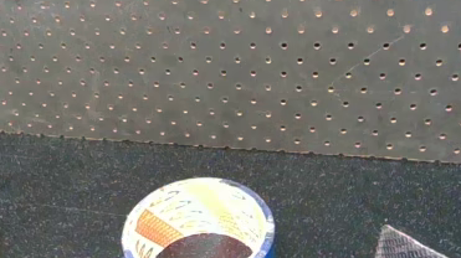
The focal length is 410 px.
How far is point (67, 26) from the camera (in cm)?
39.8
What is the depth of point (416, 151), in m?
0.35
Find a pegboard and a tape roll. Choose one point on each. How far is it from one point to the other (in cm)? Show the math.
Pegboard: at (347, 20), depth ≈ 32.2 cm
Tape roll: at (195, 206), depth ≈ 28.4 cm
Offset across the image ≈ 18.5 cm
Depth offset = 32.2 - 28.4 = 3.8 cm
Straight-line distance = sqrt(offset across the image^2 + depth offset^2) = sqrt(18.5^2 + 3.8^2) = 18.9 cm
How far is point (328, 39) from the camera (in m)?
0.33
